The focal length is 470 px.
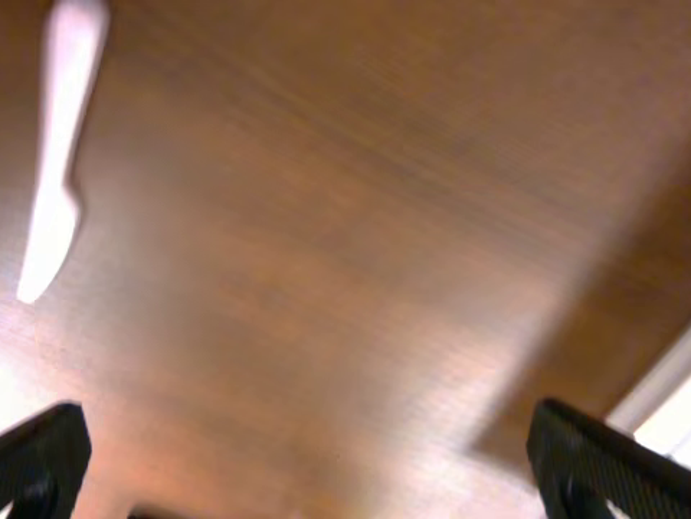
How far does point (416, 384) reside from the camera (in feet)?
0.949

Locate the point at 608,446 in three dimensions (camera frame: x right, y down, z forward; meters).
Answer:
(0.041, 0.029, 0.075)

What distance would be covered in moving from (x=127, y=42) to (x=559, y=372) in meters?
0.290

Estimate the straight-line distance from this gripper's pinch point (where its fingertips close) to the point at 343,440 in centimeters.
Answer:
23.4

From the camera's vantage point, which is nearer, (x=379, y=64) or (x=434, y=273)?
(x=379, y=64)

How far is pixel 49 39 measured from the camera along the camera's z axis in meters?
0.211

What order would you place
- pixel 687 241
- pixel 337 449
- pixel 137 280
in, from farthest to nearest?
pixel 337 449
pixel 137 280
pixel 687 241

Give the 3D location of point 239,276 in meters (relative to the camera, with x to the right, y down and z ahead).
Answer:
(-0.061, 0.009, 0.263)

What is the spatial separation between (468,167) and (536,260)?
0.205 feet

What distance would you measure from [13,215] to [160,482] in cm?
21.9

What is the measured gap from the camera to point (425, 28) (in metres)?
0.207

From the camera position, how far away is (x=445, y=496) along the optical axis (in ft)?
1.082

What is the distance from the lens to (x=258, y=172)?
23.7 centimetres

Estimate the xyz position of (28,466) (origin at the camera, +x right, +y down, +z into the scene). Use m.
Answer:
(-0.052, 0.034, 0.072)

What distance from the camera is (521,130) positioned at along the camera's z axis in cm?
22.3

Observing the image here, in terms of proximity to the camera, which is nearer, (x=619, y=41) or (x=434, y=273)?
(x=619, y=41)

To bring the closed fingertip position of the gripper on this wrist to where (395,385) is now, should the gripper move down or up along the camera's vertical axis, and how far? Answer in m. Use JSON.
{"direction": "down", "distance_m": 0.044}

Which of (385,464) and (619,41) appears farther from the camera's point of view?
(385,464)

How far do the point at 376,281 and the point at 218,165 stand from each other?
0.105 metres

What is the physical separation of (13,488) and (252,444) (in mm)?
268

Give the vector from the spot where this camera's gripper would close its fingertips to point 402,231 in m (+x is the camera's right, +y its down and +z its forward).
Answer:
(0.037, -0.049, 0.152)

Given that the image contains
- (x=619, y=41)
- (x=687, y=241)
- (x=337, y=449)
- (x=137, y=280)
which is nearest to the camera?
(x=619, y=41)

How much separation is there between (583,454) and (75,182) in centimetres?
25.9

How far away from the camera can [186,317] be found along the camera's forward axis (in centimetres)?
27.8

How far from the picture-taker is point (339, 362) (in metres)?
0.286

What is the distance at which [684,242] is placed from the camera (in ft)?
0.794

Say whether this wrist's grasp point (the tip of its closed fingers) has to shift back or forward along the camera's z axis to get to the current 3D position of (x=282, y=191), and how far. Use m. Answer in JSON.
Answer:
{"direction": "forward", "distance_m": 0.146}
